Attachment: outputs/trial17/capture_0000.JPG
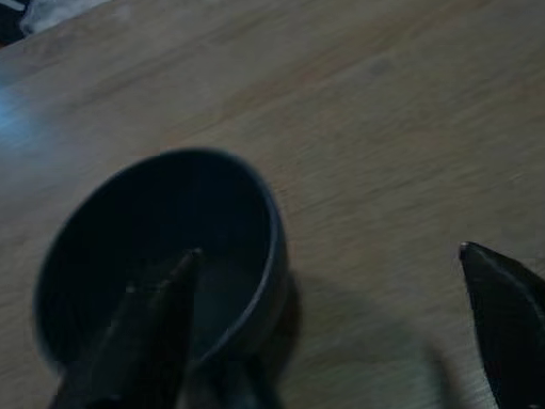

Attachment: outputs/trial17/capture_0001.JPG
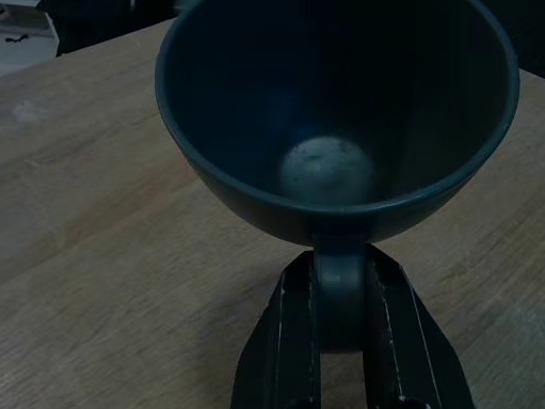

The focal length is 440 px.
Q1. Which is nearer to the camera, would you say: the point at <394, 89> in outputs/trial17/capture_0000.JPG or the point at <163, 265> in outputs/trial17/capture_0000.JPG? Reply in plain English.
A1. Between the point at <394, 89> in outputs/trial17/capture_0000.JPG and the point at <163, 265> in outputs/trial17/capture_0000.JPG, the one more in the foreground is the point at <163, 265> in outputs/trial17/capture_0000.JPG.

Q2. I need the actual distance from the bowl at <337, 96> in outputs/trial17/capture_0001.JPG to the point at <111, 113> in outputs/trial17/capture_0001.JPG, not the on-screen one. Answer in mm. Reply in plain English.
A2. The bowl at <337, 96> in outputs/trial17/capture_0001.JPG and the point at <111, 113> in outputs/trial17/capture_0001.JPG are 214 millimetres apart.

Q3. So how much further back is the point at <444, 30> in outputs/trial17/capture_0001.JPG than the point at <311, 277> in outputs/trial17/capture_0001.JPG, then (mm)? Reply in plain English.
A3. From the viewpoint, the point at <444, 30> in outputs/trial17/capture_0001.JPG is farther than the point at <311, 277> in outputs/trial17/capture_0001.JPG by approximately 25 millimetres.

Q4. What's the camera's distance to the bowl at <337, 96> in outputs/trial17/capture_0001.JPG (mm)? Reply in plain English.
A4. From where the picture was taken, the bowl at <337, 96> in outputs/trial17/capture_0001.JPG is about 157 millimetres away.

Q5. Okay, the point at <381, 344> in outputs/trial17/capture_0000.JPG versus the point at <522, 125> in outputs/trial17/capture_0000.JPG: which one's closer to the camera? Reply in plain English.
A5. Between the point at <381, 344> in outputs/trial17/capture_0000.JPG and the point at <522, 125> in outputs/trial17/capture_0000.JPG, the one more in the foreground is the point at <381, 344> in outputs/trial17/capture_0000.JPG.

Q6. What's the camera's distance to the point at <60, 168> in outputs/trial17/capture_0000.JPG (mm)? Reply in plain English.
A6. From the lens, the point at <60, 168> in outputs/trial17/capture_0000.JPG is about 292 millimetres away.

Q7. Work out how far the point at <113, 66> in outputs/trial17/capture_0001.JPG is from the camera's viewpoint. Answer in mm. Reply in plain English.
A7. Looking through the camera, the point at <113, 66> in outputs/trial17/capture_0001.JPG is about 365 millimetres away.

